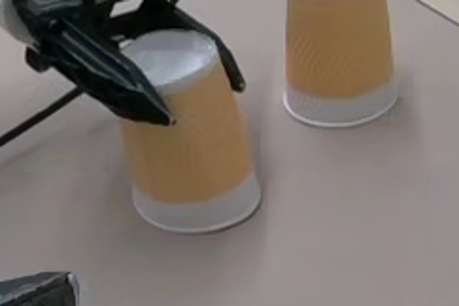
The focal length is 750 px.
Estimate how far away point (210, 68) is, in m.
0.363
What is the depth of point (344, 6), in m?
0.409
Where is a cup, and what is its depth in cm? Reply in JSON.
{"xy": [195, 186], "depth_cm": 39.2}
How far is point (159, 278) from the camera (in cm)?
38.8
